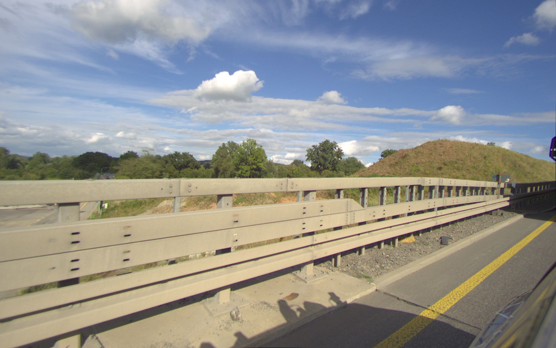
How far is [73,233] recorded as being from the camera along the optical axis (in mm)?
37278

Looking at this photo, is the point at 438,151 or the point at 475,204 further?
the point at 438,151

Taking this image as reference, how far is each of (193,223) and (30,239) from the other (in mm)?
19841

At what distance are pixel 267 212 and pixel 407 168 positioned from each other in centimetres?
4587

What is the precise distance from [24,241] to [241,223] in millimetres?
26777

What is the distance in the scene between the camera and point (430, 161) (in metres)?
71.4

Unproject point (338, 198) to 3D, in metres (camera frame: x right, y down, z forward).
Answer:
(0.90, 0.37, 3.99)

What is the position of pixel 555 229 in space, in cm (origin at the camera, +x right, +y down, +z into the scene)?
(780, 156, 796)

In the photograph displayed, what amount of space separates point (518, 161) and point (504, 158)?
14.7 ft

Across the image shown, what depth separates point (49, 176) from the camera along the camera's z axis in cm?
204

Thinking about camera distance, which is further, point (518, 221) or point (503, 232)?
point (518, 221)

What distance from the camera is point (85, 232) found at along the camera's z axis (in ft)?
130

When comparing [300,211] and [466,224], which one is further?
[300,211]

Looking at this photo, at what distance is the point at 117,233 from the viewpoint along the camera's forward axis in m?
41.4

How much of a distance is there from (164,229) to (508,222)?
3959 cm

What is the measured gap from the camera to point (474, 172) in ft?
212

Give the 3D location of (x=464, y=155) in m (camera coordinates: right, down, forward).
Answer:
(46.69, -3.52, 70.57)

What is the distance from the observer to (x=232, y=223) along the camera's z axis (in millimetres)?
43668

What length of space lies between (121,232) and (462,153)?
7619cm

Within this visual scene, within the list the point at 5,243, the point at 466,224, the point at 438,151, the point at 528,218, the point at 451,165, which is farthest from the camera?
the point at 438,151

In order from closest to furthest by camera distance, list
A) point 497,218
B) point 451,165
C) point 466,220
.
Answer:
1. point 466,220
2. point 497,218
3. point 451,165

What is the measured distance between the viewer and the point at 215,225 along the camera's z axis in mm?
42341

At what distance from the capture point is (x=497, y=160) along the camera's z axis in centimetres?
7322
